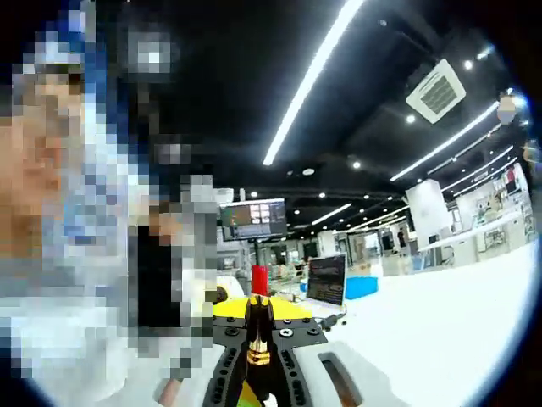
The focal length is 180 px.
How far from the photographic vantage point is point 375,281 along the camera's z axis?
745 mm

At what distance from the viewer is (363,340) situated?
31.3cm
